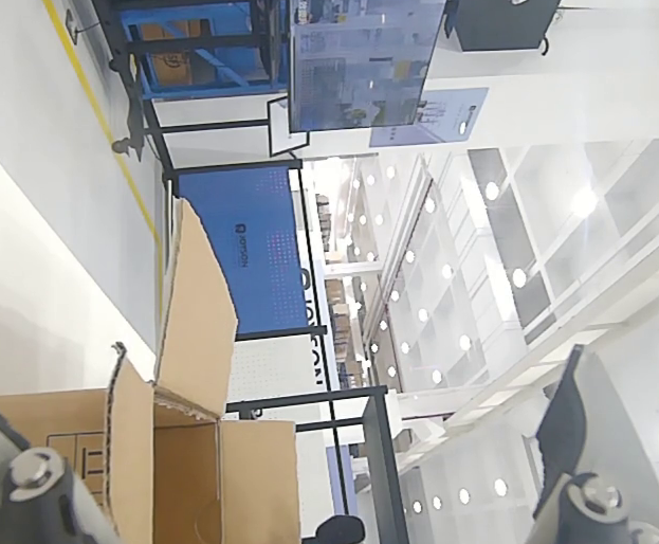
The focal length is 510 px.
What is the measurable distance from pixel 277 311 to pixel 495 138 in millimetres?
2057

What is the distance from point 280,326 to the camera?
352.5 cm

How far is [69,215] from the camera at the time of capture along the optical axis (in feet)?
7.139

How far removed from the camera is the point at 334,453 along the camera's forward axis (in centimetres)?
326.3

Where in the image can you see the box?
(204, 451)

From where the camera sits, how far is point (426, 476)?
655.7 centimetres

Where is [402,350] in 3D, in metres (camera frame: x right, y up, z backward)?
(0.918, -0.990, -6.336)

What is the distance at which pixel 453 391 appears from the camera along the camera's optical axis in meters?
6.120

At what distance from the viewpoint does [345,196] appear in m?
5.915

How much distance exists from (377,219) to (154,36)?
353.6 cm

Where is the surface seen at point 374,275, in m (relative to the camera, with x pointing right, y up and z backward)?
(0.550, -0.050, -6.203)

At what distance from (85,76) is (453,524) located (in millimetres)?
6176

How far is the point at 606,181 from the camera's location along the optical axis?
464.1 centimetres

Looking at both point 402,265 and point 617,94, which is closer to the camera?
point 617,94

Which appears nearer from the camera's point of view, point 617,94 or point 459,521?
point 617,94

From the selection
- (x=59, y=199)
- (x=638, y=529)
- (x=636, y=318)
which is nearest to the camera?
(x=638, y=529)

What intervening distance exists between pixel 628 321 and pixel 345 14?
425.9cm

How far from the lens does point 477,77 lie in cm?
336.2
